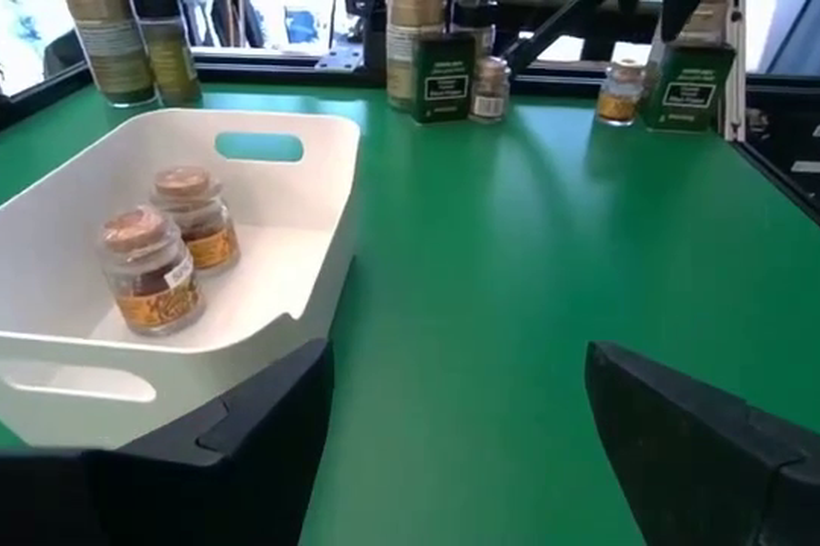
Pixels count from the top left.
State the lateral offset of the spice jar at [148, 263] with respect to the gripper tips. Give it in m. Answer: Left by 0.13 meters
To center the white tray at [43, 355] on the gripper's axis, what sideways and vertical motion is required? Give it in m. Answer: Left by 0.12 meters, down by 0.02 meters
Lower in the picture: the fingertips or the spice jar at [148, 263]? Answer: The fingertips
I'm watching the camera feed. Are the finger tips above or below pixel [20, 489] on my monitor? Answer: Above
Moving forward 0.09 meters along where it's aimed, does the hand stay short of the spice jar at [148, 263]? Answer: Yes
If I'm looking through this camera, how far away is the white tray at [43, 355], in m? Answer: Roughly 0.15 meters
